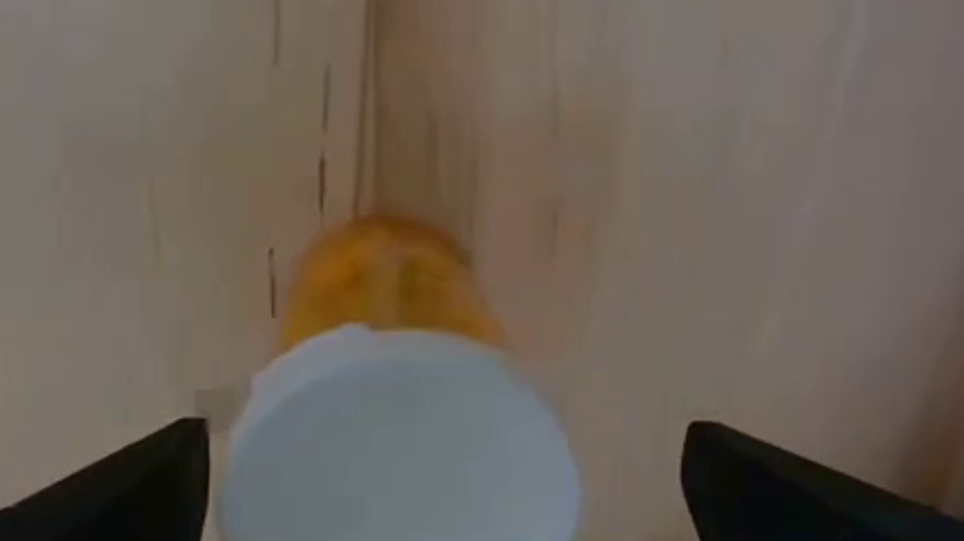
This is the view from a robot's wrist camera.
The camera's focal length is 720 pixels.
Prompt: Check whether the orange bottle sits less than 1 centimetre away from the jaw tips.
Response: no

